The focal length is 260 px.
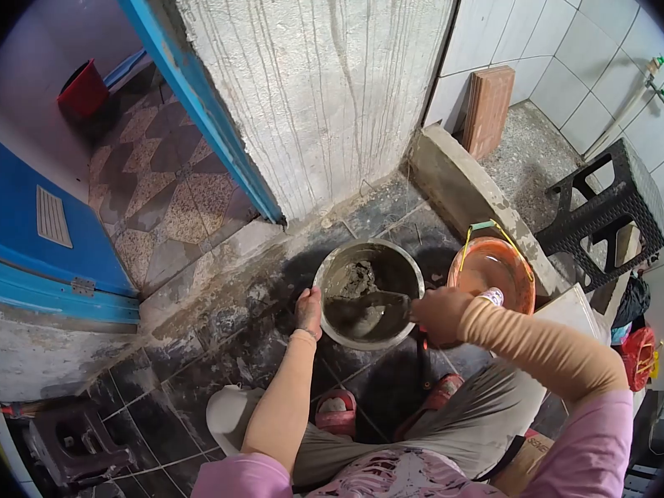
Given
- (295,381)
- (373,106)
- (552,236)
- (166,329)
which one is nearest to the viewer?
(295,381)

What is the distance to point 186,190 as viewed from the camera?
0.88 metres

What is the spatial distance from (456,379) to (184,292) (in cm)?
91.5

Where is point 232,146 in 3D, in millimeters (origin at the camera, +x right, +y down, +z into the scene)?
(-185, -191, 424)

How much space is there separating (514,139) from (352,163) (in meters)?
0.82

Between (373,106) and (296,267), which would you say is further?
(296,267)

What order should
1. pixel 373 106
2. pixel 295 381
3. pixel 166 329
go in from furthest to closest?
pixel 166 329, pixel 373 106, pixel 295 381

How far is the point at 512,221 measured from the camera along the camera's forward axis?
597 millimetres

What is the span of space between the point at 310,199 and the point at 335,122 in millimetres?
259

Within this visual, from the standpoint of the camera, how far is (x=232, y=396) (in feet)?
1.29

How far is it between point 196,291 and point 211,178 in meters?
0.44

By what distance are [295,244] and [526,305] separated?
2.419 ft

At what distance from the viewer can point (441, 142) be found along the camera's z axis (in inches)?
26.34

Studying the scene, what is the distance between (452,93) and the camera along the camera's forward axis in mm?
582

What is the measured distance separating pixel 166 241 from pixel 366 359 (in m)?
0.82

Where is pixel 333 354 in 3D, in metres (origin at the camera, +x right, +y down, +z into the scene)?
(0.005, 0.315, 0.721)

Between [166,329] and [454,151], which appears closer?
[454,151]

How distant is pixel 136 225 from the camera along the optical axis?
2.799 feet

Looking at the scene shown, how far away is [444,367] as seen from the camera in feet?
2.24

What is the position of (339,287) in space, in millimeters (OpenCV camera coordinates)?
(19, 104, 695)

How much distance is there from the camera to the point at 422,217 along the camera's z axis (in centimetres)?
82.6

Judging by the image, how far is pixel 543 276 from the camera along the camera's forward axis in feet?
1.79

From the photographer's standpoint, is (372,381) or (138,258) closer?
(372,381)
